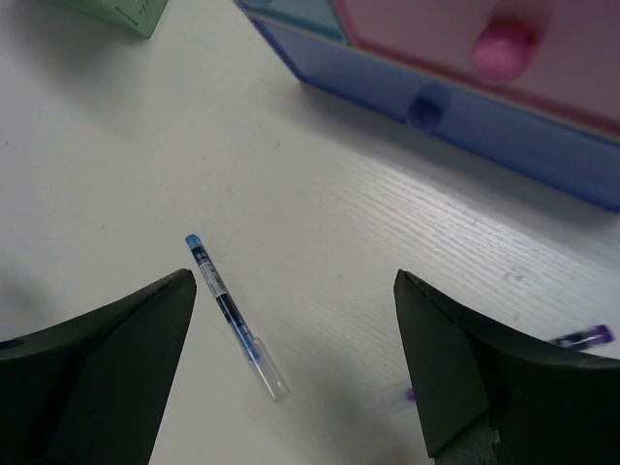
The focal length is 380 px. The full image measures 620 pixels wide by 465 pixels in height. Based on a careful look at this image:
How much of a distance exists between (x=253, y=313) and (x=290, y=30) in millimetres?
187

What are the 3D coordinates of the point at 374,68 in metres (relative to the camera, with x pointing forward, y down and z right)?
(0.198, -0.089, 0.034)

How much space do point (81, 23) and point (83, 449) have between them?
1.565 feet

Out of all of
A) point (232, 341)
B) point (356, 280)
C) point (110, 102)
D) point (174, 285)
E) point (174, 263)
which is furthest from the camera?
point (110, 102)

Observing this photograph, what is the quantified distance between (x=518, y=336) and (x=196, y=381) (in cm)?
26.0

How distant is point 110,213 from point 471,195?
309 mm

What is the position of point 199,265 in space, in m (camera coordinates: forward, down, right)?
(0.295, 0.021, -0.086)

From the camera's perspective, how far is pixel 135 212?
33.9 centimetres

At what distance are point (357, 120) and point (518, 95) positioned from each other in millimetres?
137

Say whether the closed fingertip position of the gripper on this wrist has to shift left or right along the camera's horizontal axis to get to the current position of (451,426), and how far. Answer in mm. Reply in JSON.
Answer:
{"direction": "right", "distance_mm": 41}

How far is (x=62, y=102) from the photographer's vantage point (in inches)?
15.87

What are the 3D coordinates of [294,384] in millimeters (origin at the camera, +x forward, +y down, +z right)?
(259, 100, -11)

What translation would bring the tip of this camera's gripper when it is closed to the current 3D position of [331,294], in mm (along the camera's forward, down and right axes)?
(109, 21, 21)

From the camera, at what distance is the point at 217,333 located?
0.947 ft

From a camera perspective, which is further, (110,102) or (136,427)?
(110,102)

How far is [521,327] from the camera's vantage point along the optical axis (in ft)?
0.699

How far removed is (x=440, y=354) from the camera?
0.333ft

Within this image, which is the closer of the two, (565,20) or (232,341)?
(565,20)

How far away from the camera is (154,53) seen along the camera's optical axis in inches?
14.16

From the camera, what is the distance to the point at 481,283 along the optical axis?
22.4cm

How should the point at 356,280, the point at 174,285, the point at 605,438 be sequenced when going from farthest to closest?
the point at 356,280, the point at 174,285, the point at 605,438

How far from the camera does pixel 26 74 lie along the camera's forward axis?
0.437 metres

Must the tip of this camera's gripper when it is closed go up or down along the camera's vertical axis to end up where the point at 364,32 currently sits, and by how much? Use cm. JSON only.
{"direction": "up", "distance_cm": 10.5}

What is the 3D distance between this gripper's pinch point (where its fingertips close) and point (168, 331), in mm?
50

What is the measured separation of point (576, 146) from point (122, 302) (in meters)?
0.185

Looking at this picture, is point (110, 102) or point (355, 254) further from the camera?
point (110, 102)

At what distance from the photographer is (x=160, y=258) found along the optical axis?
12.62 inches
